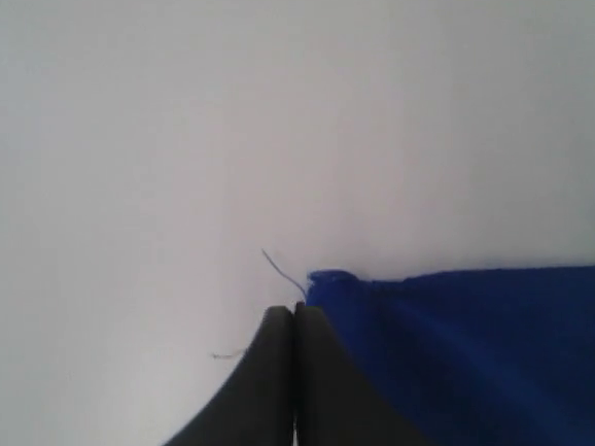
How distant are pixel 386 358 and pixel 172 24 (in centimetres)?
19.6

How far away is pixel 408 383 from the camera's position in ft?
0.599

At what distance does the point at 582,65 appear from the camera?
0.749 feet

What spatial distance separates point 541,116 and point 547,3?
0.062m

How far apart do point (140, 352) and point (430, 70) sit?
0.177m

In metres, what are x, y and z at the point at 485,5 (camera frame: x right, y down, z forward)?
(0.090, -0.105, 0.245)

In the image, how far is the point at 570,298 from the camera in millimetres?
189

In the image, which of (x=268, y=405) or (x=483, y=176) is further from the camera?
(x=483, y=176)

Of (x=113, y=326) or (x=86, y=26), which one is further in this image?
(x=86, y=26)

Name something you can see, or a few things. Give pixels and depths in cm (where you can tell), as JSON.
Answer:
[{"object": "towel", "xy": [494, 356], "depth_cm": 18.3}, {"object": "loose thread", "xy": [280, 272]}]

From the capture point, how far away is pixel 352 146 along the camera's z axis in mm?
225

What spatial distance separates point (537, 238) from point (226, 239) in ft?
0.409

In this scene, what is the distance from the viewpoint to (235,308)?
7.99 inches

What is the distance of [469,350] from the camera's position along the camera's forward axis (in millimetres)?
185

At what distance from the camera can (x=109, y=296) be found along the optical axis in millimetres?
209

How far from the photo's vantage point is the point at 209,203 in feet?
0.725

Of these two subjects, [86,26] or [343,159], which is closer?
[343,159]

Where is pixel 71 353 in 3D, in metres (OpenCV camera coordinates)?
(-0.089, 0.052, 0.202)
